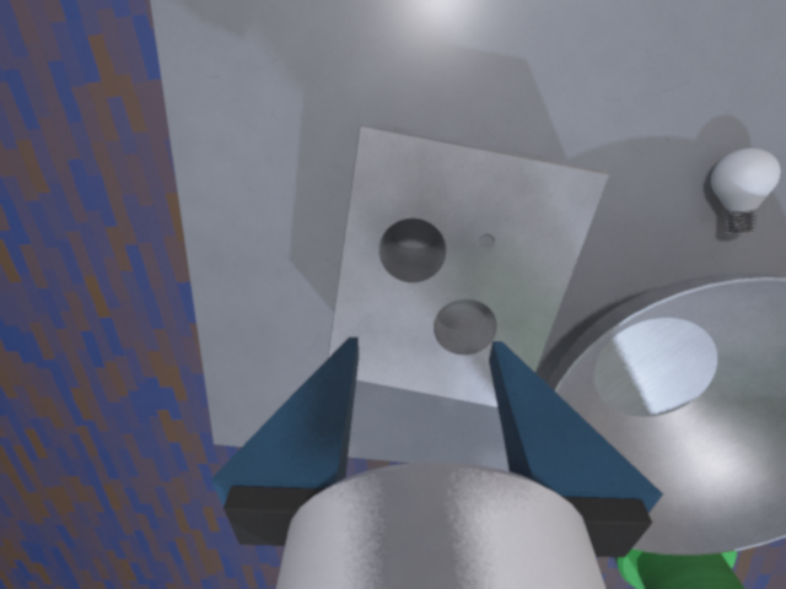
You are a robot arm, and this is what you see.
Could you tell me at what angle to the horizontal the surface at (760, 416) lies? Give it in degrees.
44
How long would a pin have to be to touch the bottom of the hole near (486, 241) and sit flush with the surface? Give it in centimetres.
0.4
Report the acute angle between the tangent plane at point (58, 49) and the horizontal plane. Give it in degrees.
0
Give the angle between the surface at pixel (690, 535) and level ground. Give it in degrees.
73
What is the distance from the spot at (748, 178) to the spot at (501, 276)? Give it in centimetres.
14.0
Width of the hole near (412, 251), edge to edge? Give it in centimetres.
3.4
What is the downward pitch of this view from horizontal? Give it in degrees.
67
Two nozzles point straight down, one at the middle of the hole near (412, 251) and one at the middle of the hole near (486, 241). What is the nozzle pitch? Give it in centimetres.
3.7
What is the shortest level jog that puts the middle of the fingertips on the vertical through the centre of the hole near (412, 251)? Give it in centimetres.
1.4
